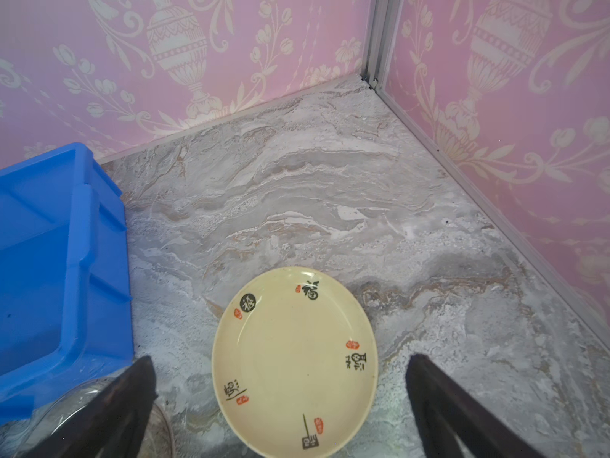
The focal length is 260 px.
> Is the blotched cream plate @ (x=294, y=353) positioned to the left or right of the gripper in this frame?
right
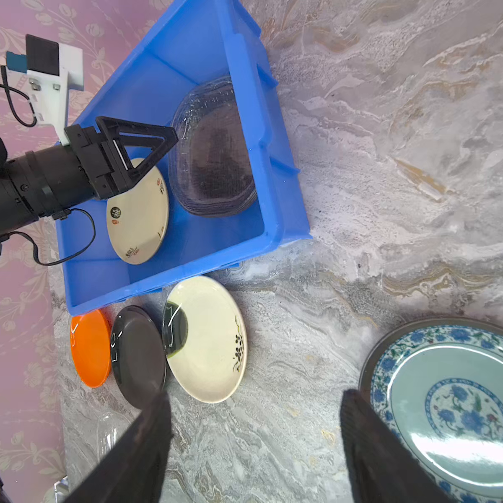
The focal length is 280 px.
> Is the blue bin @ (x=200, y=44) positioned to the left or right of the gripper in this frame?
left
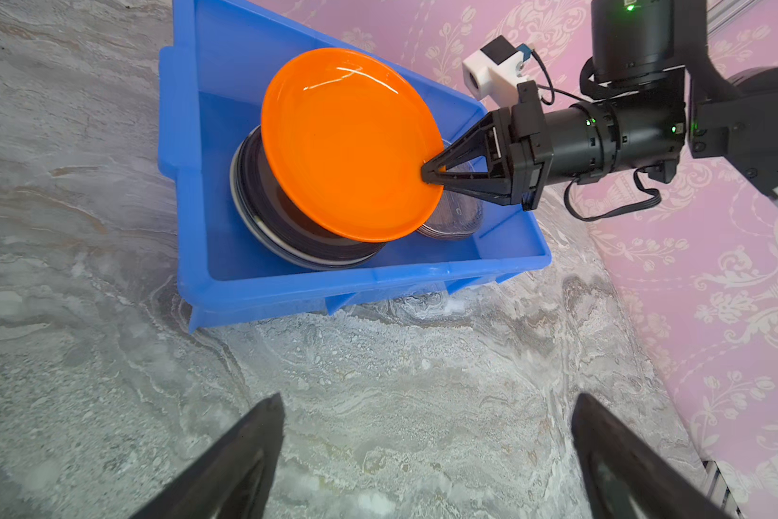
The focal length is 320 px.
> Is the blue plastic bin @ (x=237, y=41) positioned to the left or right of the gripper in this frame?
left
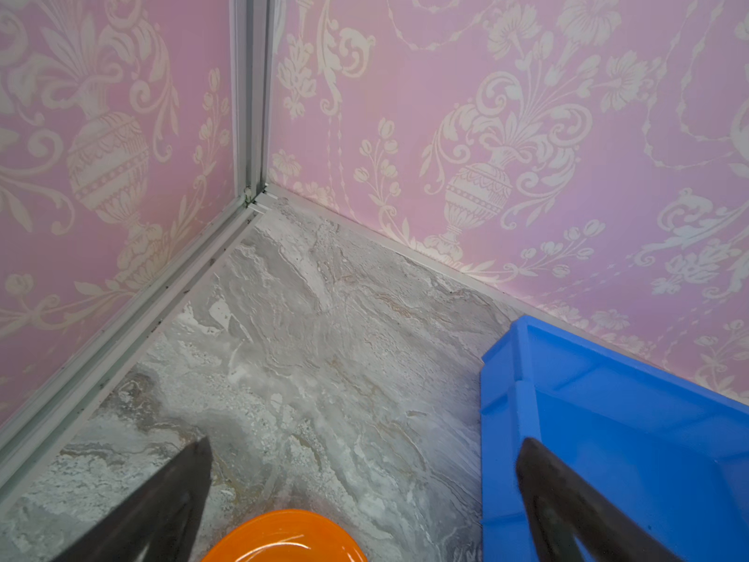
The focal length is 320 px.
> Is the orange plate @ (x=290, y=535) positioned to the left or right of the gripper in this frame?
left
